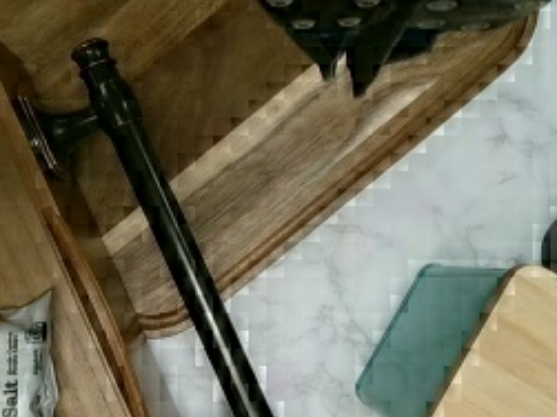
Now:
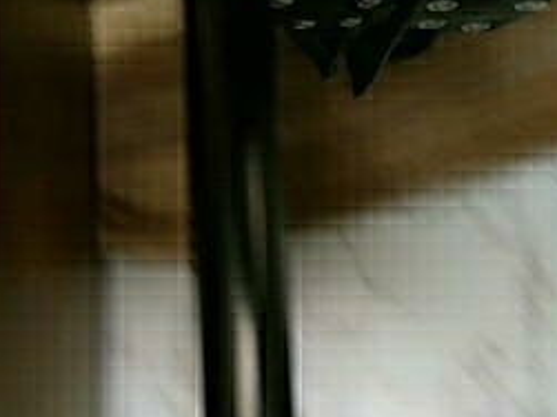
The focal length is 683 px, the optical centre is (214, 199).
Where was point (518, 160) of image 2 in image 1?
[307, 230]
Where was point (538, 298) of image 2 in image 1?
[338, 282]
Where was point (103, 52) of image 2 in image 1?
[112, 252]
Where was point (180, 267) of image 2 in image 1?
[184, 331]
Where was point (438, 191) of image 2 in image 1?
[280, 255]
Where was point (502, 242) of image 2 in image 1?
[315, 264]
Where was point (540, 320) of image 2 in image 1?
[342, 291]
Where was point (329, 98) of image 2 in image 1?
[220, 234]
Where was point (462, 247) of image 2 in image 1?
[300, 273]
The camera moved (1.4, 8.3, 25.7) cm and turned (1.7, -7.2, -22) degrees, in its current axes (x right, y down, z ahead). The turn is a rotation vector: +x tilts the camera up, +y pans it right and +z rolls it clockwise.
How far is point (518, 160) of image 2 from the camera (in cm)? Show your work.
In image 1: (307, 230)
Lens distortion: small
Without the rotation = (307, 230) rotated by (-1.7, 7.2, 22) degrees = (372, 301)
Shift in x = 372 − 518 = -146 px
Pixels from centre = 372 − 214 = 158 px
Depth = (focal length × move right − pixels from centre × move ahead) ÷ shift = (683 × 1.4 − 158 × 25.7) ÷ (-146) = (956.2 − 4060.6) ÷ (-146) = -3104.4 ÷ (-146) = 21.3 cm
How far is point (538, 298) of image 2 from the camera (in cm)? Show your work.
In image 1: (338, 282)
Lens distortion: small
Without the rotation = (338, 282) rotated by (-1.7, 7.2, 22) degrees = (382, 363)
Shift in x = 382 − 538 = -156 px
Pixels from centre = 382 − 214 = 168 px
Depth = (focal length × move right − pixels from centre × move ahead) ÷ shift = (683 × 1.4 − 168 × 25.7) ÷ (-156) = (956.2 − 4317.6) ÷ (-156) = -3361.4 ÷ (-156) = 21.5 cm
